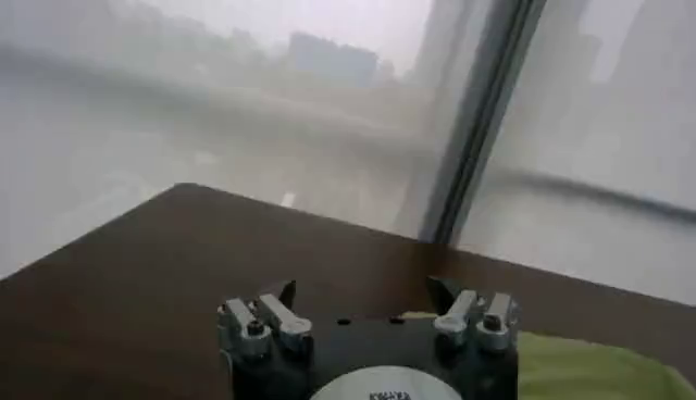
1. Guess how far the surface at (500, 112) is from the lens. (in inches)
Roughly 29.1 in.
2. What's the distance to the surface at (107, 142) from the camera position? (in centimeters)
Roughly 80.2 cm.
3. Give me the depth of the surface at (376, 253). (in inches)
Roughly 22.2 in.
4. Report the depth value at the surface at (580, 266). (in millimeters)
Roughly 830 mm.
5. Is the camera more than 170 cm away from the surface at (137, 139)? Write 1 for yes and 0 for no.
0
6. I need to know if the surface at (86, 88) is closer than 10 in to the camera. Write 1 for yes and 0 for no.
0
